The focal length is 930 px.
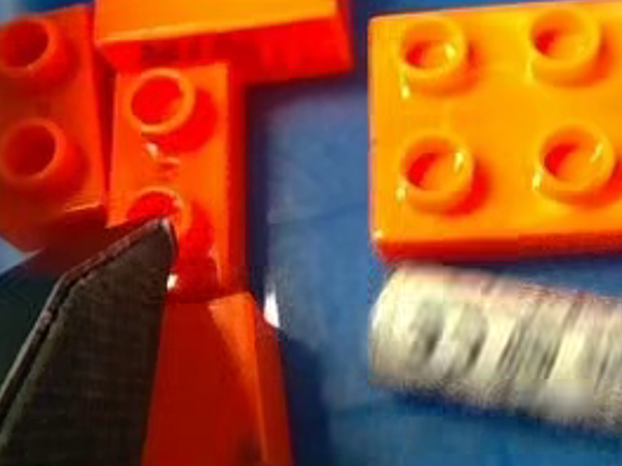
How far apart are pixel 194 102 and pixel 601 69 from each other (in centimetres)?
4.9

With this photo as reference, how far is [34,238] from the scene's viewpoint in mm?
117

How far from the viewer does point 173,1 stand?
11.7 centimetres

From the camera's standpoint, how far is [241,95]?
124 millimetres

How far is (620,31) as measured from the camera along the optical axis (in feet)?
0.365

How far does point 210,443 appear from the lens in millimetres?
103

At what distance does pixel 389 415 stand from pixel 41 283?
4.9 centimetres

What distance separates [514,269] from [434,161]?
0.054ft

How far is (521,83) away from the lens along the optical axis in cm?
11.1

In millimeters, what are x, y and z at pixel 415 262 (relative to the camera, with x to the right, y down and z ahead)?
(12, 3, 110)

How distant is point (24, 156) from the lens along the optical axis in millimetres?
117

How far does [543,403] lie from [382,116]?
0.038m

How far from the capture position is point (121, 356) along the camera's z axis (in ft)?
0.281

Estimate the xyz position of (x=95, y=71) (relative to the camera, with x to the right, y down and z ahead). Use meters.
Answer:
(-0.028, -0.021, 0.120)

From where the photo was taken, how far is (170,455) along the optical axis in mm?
103

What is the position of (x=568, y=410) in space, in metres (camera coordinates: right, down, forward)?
(0.028, 0.019, 0.102)

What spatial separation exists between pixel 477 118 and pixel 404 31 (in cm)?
1.4

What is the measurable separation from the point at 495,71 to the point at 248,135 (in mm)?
34
